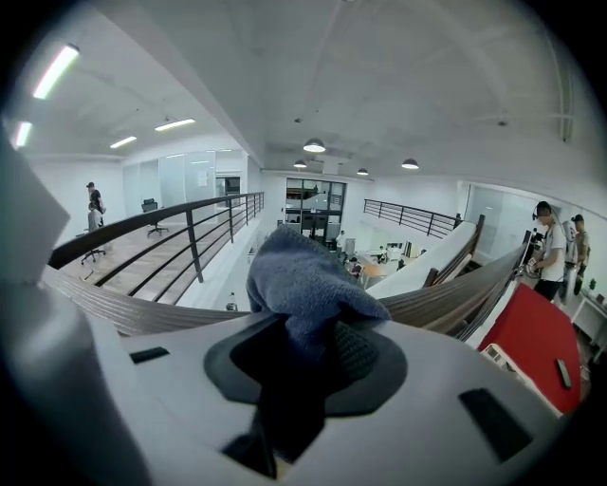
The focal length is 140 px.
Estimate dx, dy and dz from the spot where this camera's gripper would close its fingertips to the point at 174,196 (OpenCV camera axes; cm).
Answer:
(-458.2, -160.8, 384.4)

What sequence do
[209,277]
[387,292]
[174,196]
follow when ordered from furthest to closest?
[174,196] → [387,292] → [209,277]

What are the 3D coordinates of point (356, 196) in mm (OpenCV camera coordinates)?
(3237, -2689, 8304)

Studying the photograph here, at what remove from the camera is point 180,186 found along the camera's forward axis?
12.892 ft

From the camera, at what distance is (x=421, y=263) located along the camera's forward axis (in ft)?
8.385

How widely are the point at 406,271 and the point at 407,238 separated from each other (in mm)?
4056

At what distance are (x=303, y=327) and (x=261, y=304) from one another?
0.038m

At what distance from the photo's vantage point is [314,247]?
0.109m

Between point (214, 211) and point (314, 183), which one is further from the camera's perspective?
point (314, 183)

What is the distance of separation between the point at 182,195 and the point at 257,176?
330.9cm

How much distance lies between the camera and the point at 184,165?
3.771 metres

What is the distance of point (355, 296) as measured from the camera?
3.80 inches

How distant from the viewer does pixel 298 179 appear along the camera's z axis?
799.0 centimetres

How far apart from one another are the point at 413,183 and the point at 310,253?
716.0 cm

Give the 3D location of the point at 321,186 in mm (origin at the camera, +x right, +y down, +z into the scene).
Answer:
(1127, -3226, 8337)

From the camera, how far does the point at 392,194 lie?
6.305 metres

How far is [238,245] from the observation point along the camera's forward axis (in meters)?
2.704

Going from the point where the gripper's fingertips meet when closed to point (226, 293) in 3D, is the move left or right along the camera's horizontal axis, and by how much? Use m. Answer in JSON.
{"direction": "left", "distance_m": 0.970}

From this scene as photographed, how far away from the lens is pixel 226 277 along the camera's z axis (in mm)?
1704

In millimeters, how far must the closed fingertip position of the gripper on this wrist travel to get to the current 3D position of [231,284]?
2142

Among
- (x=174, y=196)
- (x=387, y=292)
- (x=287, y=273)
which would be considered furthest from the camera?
(x=174, y=196)

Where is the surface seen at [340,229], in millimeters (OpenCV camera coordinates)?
(2409, -696, 9238)

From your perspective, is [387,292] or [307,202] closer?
[387,292]

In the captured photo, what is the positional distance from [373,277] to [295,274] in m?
7.192

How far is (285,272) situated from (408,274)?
3267 mm

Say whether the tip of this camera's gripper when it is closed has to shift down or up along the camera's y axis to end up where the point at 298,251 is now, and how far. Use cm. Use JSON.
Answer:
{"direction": "up", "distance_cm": 4.5}

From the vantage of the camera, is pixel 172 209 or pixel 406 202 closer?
pixel 172 209
